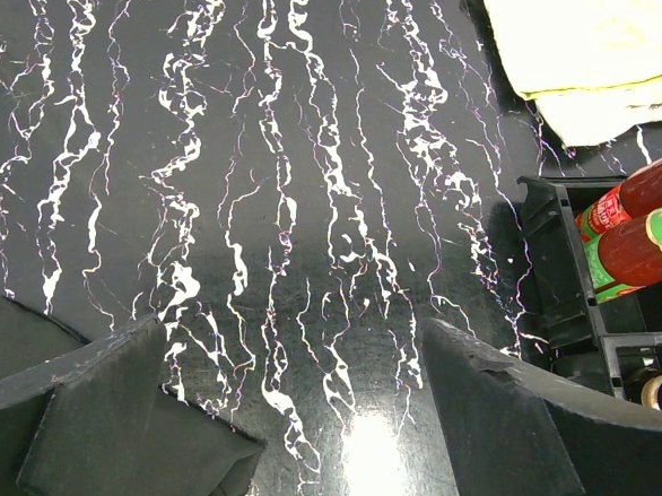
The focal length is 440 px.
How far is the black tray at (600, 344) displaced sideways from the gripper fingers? 9.0 in right
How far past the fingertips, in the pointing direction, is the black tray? roughly 3.7 in
